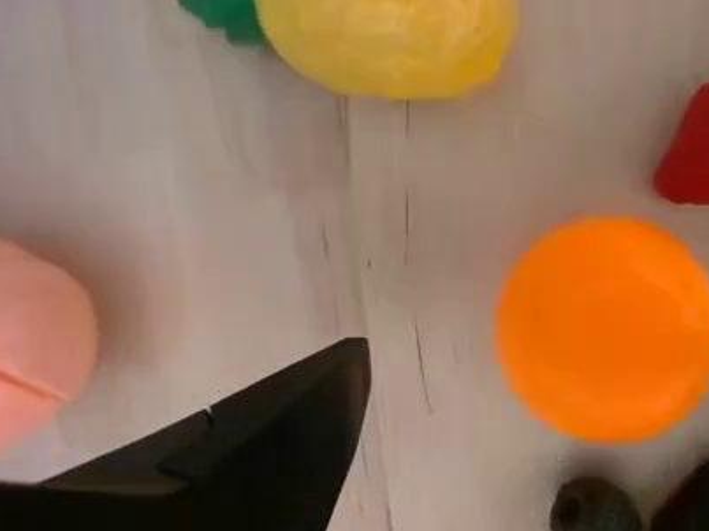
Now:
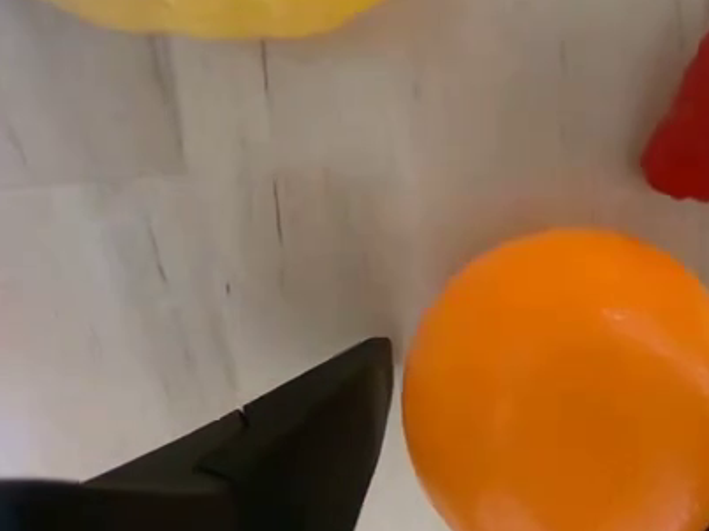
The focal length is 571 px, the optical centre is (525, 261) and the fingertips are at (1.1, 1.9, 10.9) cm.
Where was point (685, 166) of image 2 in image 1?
[682, 181]
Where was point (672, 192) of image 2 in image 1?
[675, 199]
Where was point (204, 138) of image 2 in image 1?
[365, 163]
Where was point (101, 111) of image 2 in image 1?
[301, 145]
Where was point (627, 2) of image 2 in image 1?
[640, 79]
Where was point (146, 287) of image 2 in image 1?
[315, 262]
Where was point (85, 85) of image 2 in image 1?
[294, 128]
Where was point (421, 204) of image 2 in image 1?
[505, 209]
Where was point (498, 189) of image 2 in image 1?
[557, 198]
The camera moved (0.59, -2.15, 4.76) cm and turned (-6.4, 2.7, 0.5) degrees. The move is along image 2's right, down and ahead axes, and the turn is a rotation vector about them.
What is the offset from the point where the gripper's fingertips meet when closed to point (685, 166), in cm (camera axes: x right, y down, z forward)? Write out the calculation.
Same point in image 1: (682, 181)
Lens distortion: small
Without the rotation = (682, 181) rotated by (6.4, -2.7, -0.5) degrees = (656, 115)
Parallax in y = 115 - 166 = -51 px
Pixels from centre = 115 - 261 = -146 px
Depth = (focal length × move down - pixels from centre × move ahead) / parallax = (571 × (-2.15) - (-146) × 4.76) / (-51) = (-1227.65 - (-694.96)) / (-51) = -532.69 / (-51) = 10.4 cm
Right of the camera = (x - centre x) × depth / focal length = (685 - 525) × 10.4 / 571 = 2.9 cm
Down from the camera = (y - centre y) × depth / focal length = (166 - 261) × 10.4 / 571 = -1.7 cm
Offset = (right, down, depth) - fingertips = (2.9, -1.7, 10.4) - (1.1, 1.9, 10.9) = (1.8, -3.6, -0.5) cm
Is that point where the fingertips would close? no
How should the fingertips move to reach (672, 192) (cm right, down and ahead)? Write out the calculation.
Same point in image 1: (675, 199)
Lens distortion: small
Without the rotation = (675, 199) rotated by (6.4, -2.7, -0.5) degrees = (648, 133)
Parallax in y = 133 - 192 = -59 px
Pixels from centre = 133 - 261 = -128 px
Depth = (focal length × move down - pixels from centre × move ahead) / parallax = (571 × (-2.15) - (-128) × 4.76) / (-59) = (-1227.65 - (-609.28)) / (-59) = -618.37 / (-59) = 10.5 cm
Right of the camera = (x - centre x) × depth / focal length = (672 - 525) × 10.5 / 571 = 2.7 cm
Down from the camera = (y - centre y) × depth / focal length = (192 - 261) × 10.5 / 571 = -1.3 cm
Offset = (right, down, depth) - fingertips = (2.7, -1.3, 10.5) - (1.1, 1.9, 10.9) = (1.6, -3.2, -0.4) cm
Is that point where the fingertips would close? no
